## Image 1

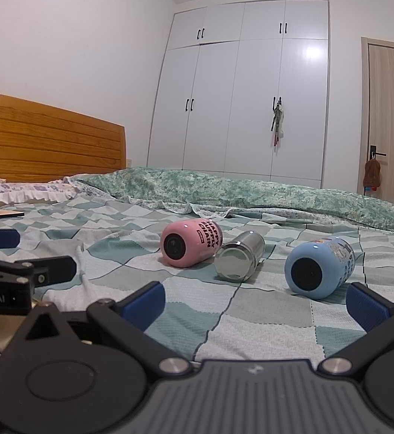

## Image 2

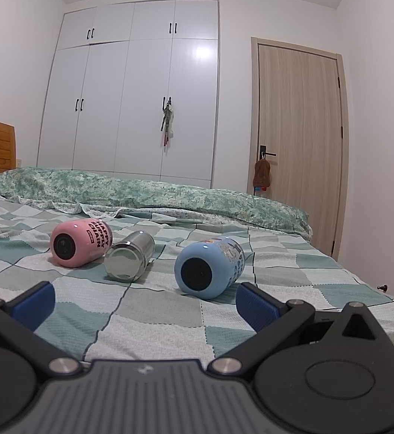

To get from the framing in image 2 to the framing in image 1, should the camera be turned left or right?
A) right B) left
B
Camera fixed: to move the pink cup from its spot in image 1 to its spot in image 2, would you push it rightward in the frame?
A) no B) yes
A
